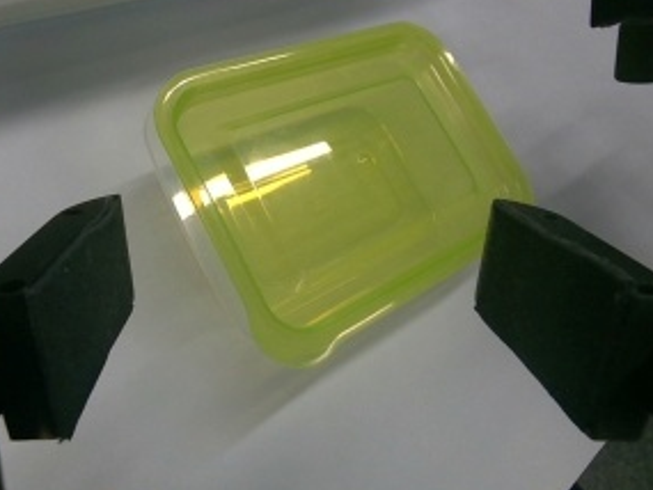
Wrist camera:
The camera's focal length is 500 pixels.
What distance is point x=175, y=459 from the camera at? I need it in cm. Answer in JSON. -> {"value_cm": 17.8}
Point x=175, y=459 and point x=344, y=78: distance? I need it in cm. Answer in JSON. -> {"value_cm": 17.0}
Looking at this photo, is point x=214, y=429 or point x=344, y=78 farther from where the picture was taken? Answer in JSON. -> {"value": "point x=344, y=78"}
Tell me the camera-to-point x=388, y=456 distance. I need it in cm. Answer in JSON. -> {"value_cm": 21.8}
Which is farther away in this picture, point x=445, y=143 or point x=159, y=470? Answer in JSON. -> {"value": "point x=445, y=143"}
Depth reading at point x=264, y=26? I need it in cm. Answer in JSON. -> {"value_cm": 26.6}
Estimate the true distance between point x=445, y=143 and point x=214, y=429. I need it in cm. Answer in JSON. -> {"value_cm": 16.2}
